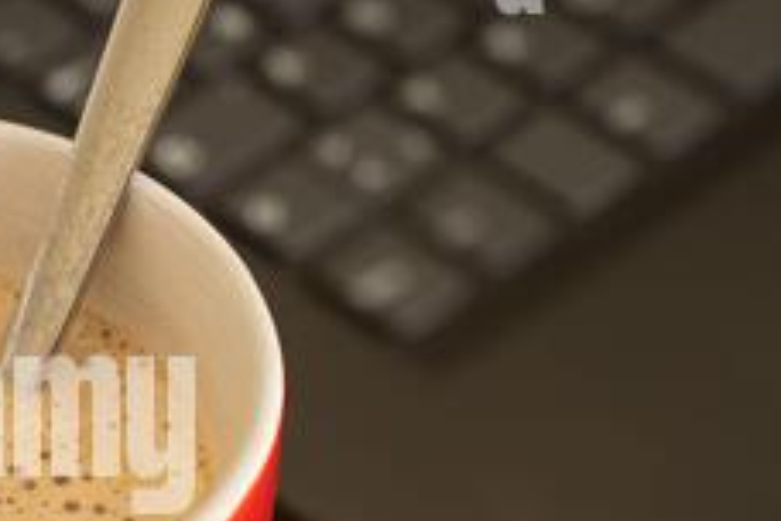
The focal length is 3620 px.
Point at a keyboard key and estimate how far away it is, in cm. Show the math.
Pixel: (395, 286)
Edge pixels: (327, 262), (460, 310)
Size in pixels = √((460 − 327)² + (310 − 262)²) = 141 px
Physical size ≈ 1.9 cm
Distance from the camera = focal length × physical size ÷ size in pixels = 3620 × 1.9 ÷ 141 = 48.8 cm
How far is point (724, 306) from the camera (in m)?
0.499
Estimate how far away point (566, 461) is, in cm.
47.9
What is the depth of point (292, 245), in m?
0.501
